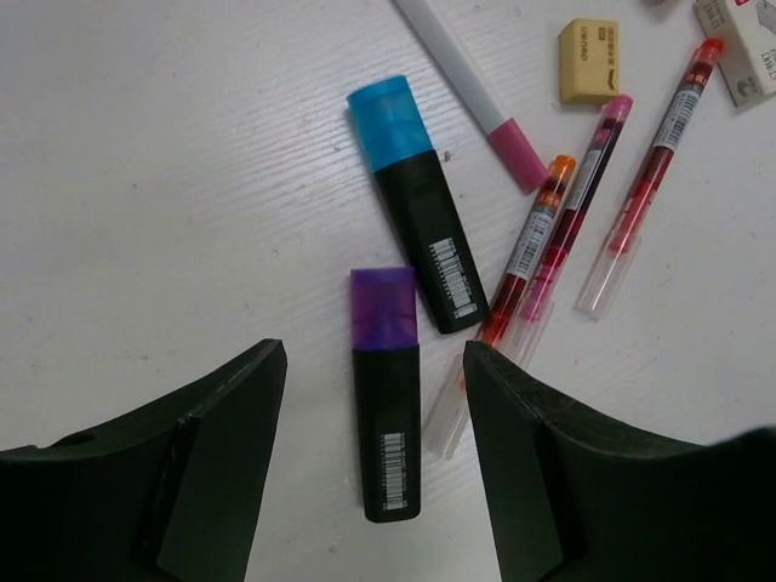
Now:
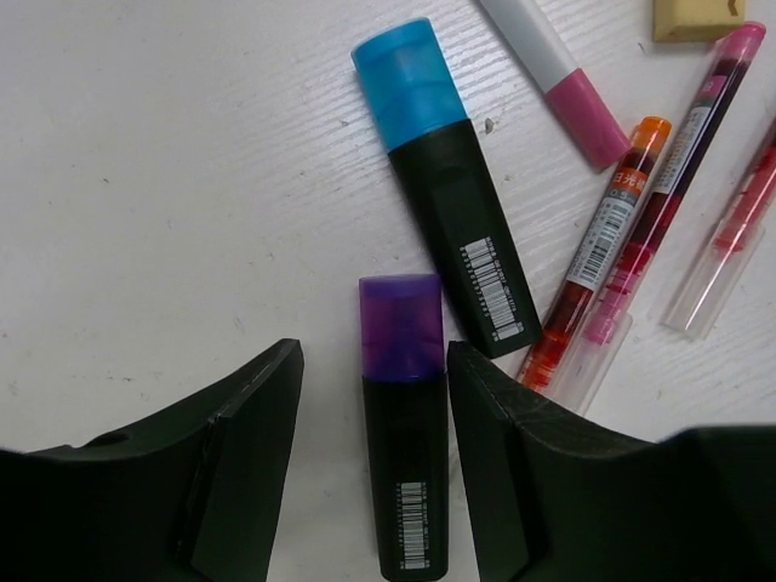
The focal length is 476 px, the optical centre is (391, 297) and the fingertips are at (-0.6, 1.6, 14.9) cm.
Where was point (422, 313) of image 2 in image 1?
[400, 297]
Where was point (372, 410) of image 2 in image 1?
[361, 374]
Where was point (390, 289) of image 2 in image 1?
[375, 278]
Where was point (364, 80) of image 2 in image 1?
[356, 117]
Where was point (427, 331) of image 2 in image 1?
[404, 310]
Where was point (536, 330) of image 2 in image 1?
[486, 311]
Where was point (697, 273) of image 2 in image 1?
[598, 269]
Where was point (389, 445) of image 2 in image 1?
[375, 402]
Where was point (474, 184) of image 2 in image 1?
[439, 198]
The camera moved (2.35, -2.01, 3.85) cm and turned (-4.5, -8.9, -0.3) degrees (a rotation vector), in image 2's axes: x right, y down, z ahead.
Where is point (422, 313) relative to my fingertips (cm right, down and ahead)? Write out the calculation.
Match in image 1: (400, 297)
Lens distortion: small
Without the rotation = (400, 297) rotated by (4.5, 8.9, 0.3) degrees = (475, 259)
Parallax in y = 259 - 313 = -54 px
Pixels from centre = 259 - 297 = -38 px
Depth = (focal length * move down - pixels from centre * move ahead) / parallax = (476 * (-2.01) - (-38) * 3.85) / (-54) = (-956.76 - (-146.3)) / (-54) = -810.46 / (-54) = 15.0 cm
Right of the camera = (x - centre x) * depth / focal length = (422 - 391) * 15.0 / 476 = 1.0 cm
Down from the camera = (y - centre y) * depth / focal length = (313 - 297) * 15.0 / 476 = 0.5 cm
From the fingertips = (right, down, depth) - fingertips = (1.0, 0.5, 15.0) - (-0.6, 1.6, 14.9) = (1.6, -1.1, 0.1) cm
If I closed now, would that point be between the fingertips? maybe
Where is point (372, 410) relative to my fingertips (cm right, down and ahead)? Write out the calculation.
Match in image 1: (361, 374)
Lens distortion: small
Without the rotation = (361, 374) rotated by (4.5, 8.9, 0.3) degrees = (435, 336)
Parallax in y = 336 - 410 = -74 px
Pixels from centre = 336 - 297 = 39 px
Depth = (focal length * move down - pixels from centre * move ahead) / parallax = (476 * (-2.01) - 39 * 3.85) / (-74) = (-956.76 - 150.15) / (-74) = -1106.91 / (-74) = 15.0 cm
Right of the camera = (x - centre x) * depth / focal length = (372 - 391) * 15.0 / 476 = -0.6 cm
Down from the camera = (y - centre y) * depth / focal length = (410 - 297) * 15.0 / 476 = 3.6 cm
From the fingertips = (right, down, depth) - fingertips = (-0.6, 3.6, 15.0) - (-0.6, 1.6, 14.9) = (0.0, 2.0, 0.1) cm
If I closed now, would that point be between the fingertips? maybe
